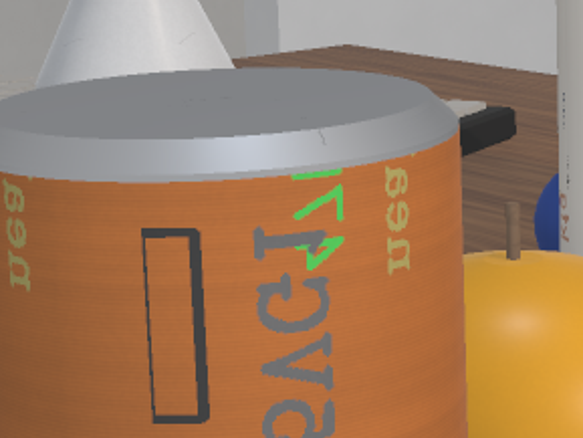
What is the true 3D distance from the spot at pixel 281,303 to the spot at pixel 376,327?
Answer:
1.5 centimetres
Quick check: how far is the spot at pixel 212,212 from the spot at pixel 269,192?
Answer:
0.8 centimetres
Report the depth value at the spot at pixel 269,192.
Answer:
27.2 centimetres
